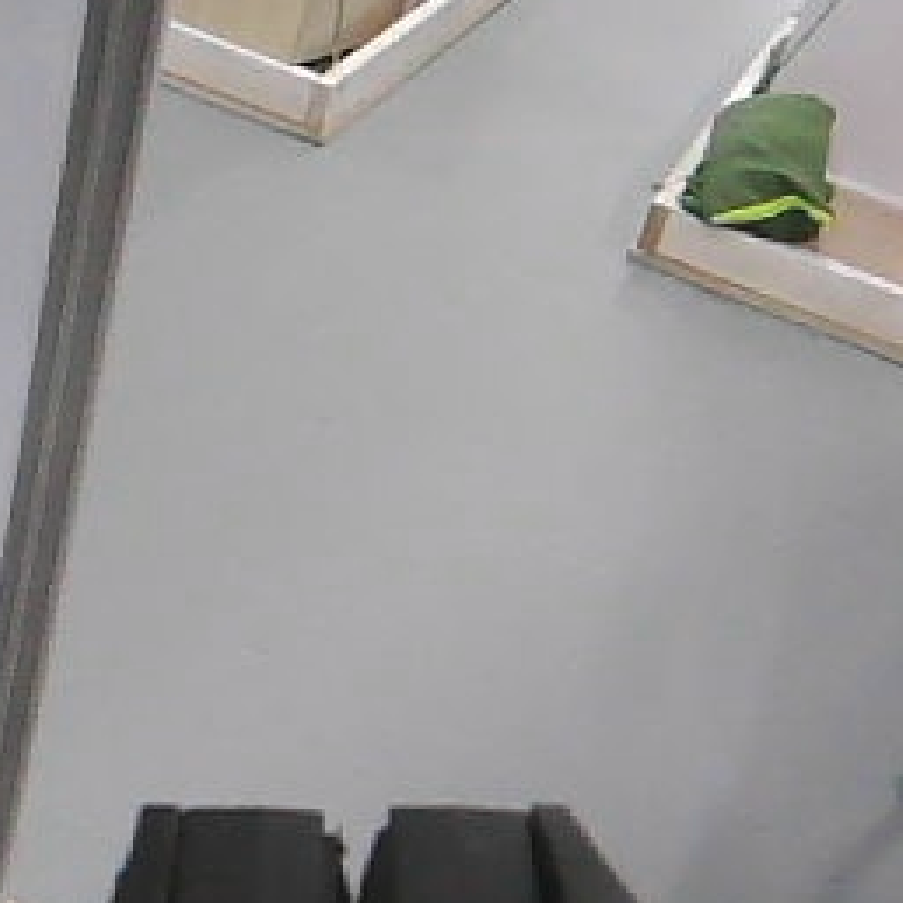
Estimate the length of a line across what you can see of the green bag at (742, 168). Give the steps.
True size ≈ 19.0 cm
Endpoints: (698, 168), (824, 168)
Size in the image = 824 - 698 = 126 px
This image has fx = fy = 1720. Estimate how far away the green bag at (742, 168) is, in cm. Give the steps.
Distance = focal length * true size / size in the image = 1720 * 19.0 / 126 = 259.4 cm
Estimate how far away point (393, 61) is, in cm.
286.3
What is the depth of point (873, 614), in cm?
195.0
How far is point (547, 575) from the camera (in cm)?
186.6
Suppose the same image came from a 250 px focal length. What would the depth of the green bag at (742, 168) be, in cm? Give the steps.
Distance = focal length * true size / size in the image = 250 * 19.0 / 126 = 37.7 cm
